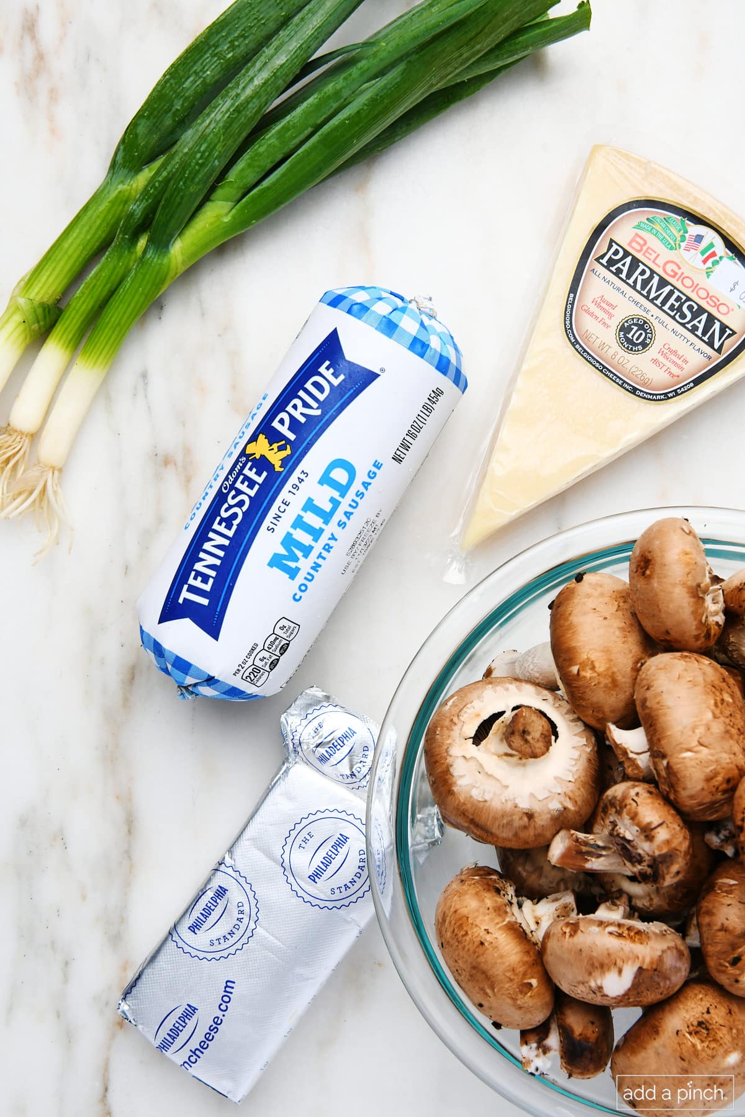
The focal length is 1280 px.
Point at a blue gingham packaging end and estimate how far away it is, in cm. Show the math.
Position in the image: (403, 325)
Edge pixels: (338, 287), (467, 381)
Apparent size = sqrt((467 - 338)^2 + (381 - 287)^2) = 160 px
True size: about 6.3 cm
Depth = focal length * true size / apparent size = 1280 * 6.3 / 160 = 50.4 cm
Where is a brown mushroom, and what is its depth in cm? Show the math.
Position in the image: (510, 763)
Edge pixels: (436, 714), (590, 812)
Apparent size = sqrt((590 - 436)^2 + (812 - 714)^2) = 183 px
True size: about 5.8 cm
Depth = focal length * true size / apparent size = 1280 * 5.8 / 183 = 40.6 cm
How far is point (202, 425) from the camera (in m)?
0.561
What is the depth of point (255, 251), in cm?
56.4
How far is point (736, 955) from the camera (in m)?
0.369
